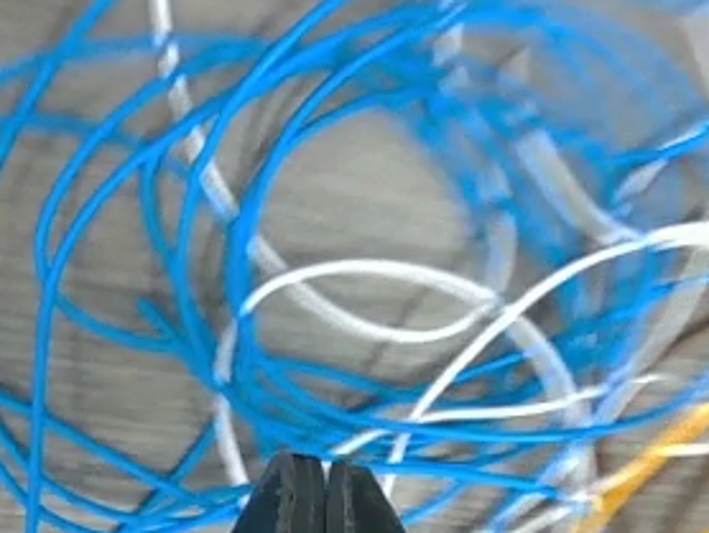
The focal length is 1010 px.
How much depth separates the spot at x=44, y=202 from the spot at x=567, y=529? 0.047 metres
Which is the more distant of the spot at x=126, y=24 and the spot at x=575, y=174? the spot at x=575, y=174
From this vantage point, how far off is the spot at x=350, y=202? 0.185 metres
What's the straight distance from the spot at x=350, y=202 over to the spot at x=44, y=202? 0.055 metres
Please tell me the depth of the spot at x=694, y=411 as seen from the camera. 0.213 metres
how far away is the spot at x=567, y=529 from the spot at x=307, y=19 0.116 metres
What's the camera depth reading for the spot at x=307, y=19? 0.167 metres
Please give distance of the spot at x=575, y=174 from the spot at x=126, y=24. 0.086 metres
